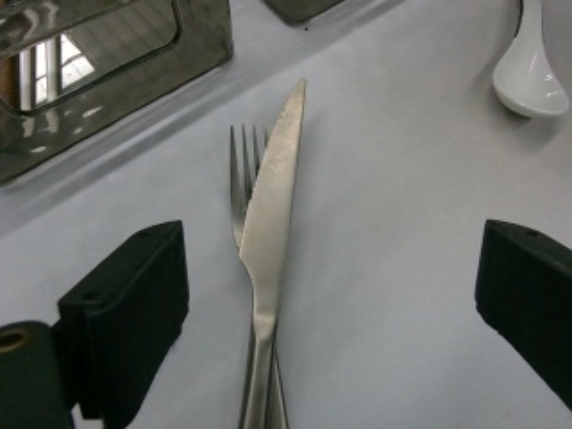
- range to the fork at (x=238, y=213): 192 mm.
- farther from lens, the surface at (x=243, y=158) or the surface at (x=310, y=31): The surface at (x=310, y=31).
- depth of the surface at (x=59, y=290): 178 mm.
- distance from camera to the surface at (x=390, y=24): 251 mm.
